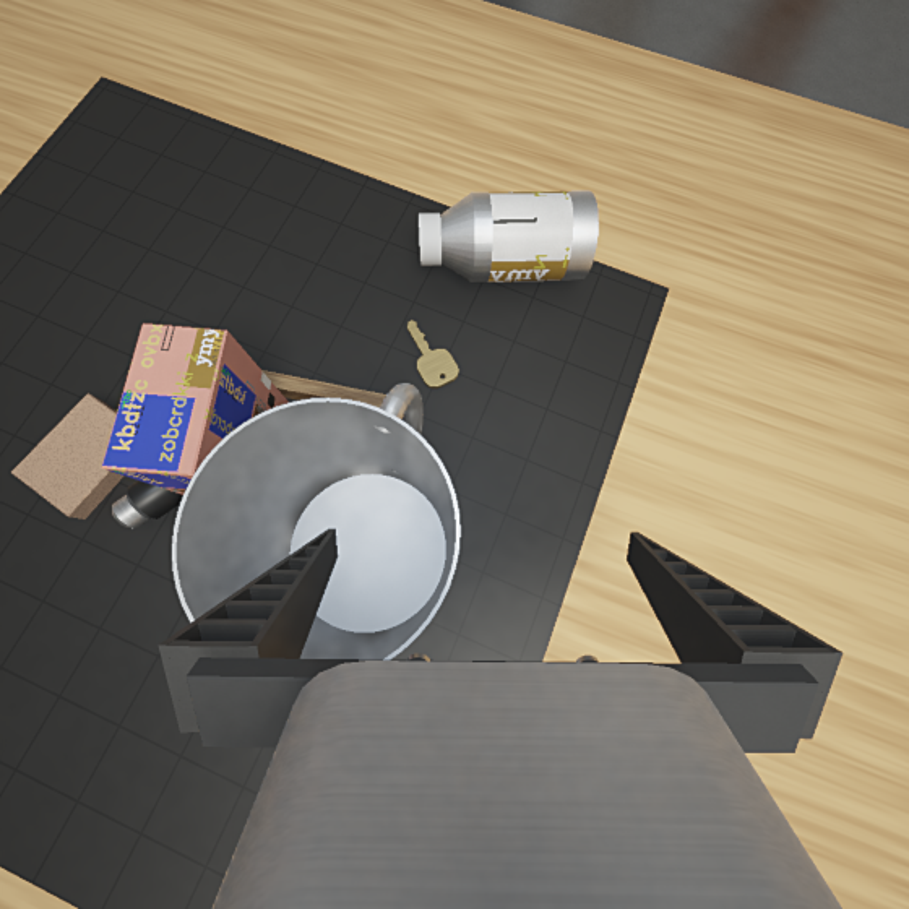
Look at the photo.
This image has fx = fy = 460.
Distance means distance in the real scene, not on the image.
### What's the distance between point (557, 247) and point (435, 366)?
roughly 101 millimetres

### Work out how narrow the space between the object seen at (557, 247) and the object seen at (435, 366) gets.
roughly 34 millimetres

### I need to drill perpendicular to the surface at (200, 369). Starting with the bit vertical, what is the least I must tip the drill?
roughly 0 degrees

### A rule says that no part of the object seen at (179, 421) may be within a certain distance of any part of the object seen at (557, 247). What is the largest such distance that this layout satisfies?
roughly 119 millimetres

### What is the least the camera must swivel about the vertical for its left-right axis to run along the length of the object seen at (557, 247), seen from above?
roughly 3 degrees

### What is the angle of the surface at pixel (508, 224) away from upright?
roughly 67 degrees

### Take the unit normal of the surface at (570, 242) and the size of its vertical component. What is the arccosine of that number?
roughly 47 degrees

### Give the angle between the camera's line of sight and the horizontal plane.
roughly 75 degrees

